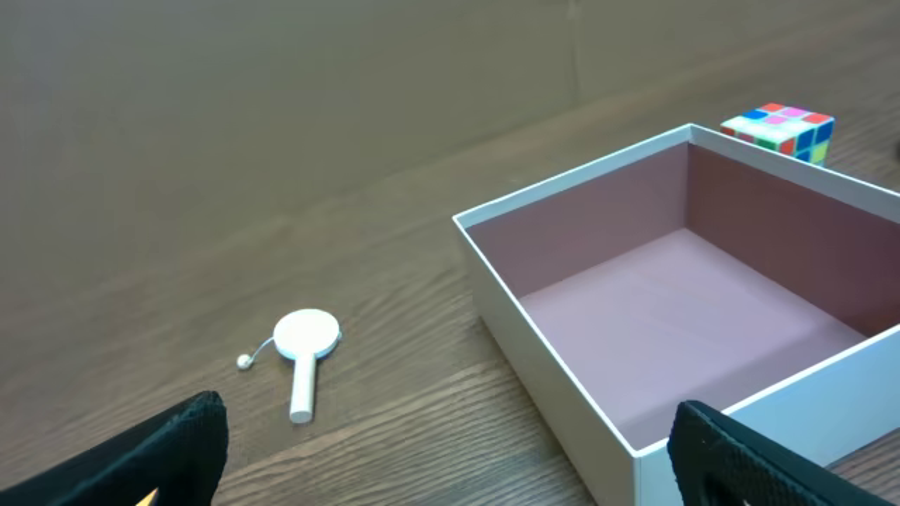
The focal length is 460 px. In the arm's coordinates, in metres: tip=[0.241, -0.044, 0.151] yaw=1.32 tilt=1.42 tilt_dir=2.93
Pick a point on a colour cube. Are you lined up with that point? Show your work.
Colour cube: at (789, 131)
Going straight down, the gripper lands: below the image
Gap right in the image ≈ 0.246 m
Gap up in the image ≈ 0.287 m
Image right, in the arm's axes = (cos(yaw), sin(yaw)) = (cos(1.32), sin(1.32)) = (0.248, 0.969)
Image up, in the arm's axes = (-sin(yaw), cos(yaw)) = (-0.969, 0.248)
Move = gap right × image right + gap up × image up = 0.246 × (0.248, 0.969) + 0.287 × (-0.969, 0.248) = (-0.217, 0.310) m
Goal = tip + move = (0.241, -0.044) + (-0.217, 0.310) = (0.024, 0.266) m
Distance to move = √((-0.217)² + 0.310²) = 0.378 m
Lined up (within 0.02 m)? 0.378 ≥ 0.02, so no
